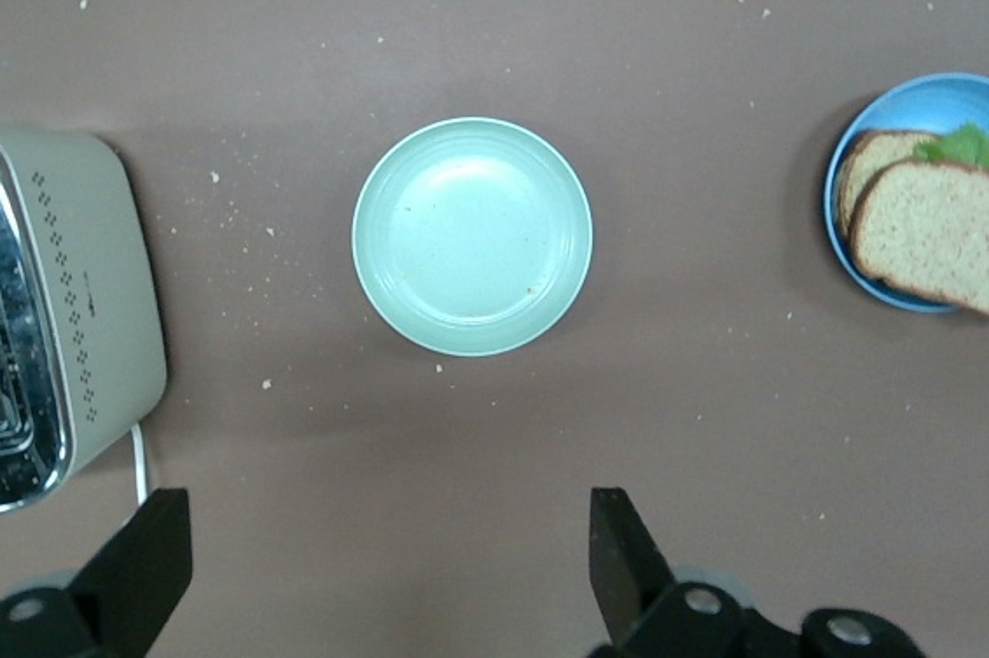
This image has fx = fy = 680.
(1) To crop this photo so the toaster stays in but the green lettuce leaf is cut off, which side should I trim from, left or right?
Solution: right
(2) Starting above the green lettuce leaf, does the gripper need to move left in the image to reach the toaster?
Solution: yes
